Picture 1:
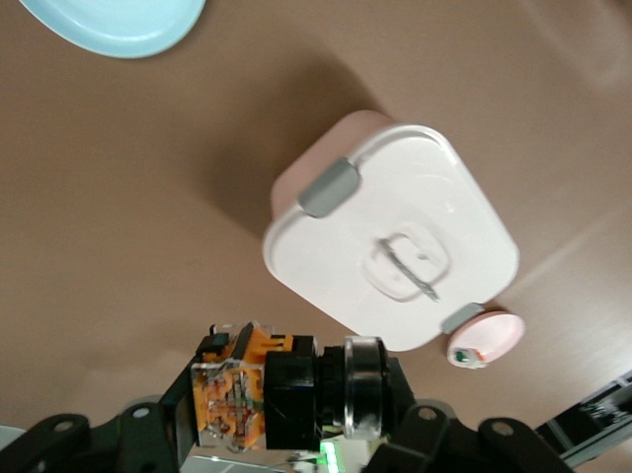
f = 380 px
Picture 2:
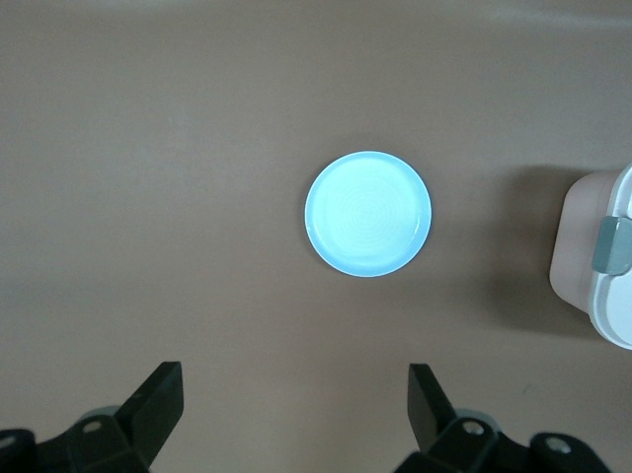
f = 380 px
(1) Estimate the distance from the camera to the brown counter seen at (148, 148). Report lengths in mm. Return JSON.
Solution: {"answer_mm": 579}
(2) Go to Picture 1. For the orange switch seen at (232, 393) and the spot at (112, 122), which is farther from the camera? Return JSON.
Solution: {"answer": "spot at (112, 122)"}
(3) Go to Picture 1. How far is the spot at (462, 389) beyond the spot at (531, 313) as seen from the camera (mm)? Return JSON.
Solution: {"answer_mm": 139}
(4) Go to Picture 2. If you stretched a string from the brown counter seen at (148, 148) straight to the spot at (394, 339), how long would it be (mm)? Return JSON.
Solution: {"answer_mm": 482}
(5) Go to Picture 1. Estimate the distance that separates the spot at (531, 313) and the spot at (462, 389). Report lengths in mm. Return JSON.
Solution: {"answer_mm": 290}
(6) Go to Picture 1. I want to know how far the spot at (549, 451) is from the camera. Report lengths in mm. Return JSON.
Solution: {"answer_mm": 95}
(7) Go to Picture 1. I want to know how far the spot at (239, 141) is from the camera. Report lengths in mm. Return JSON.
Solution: {"answer_mm": 491}
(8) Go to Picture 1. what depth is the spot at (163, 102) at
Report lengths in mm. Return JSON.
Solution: {"answer_mm": 443}
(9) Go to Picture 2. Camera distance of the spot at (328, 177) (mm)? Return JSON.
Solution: {"answer_mm": 571}
